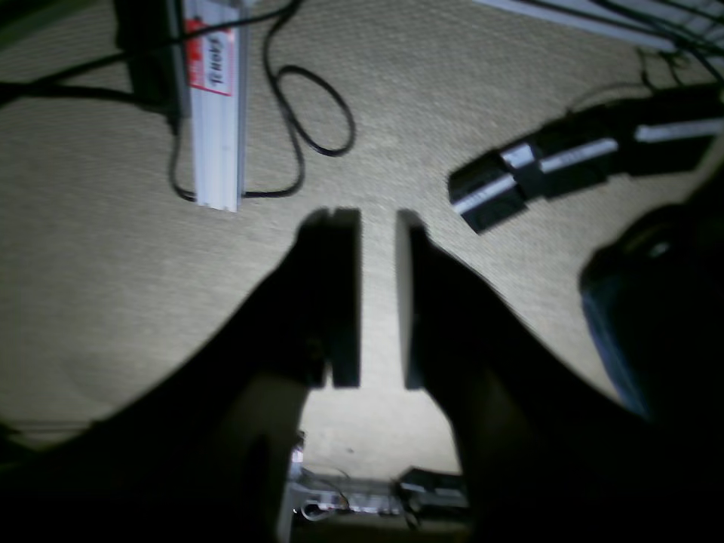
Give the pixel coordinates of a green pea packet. I can't tell, because I don't see any green pea packet.
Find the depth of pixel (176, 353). 39.7 inches
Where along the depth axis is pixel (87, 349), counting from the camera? 39.9 inches
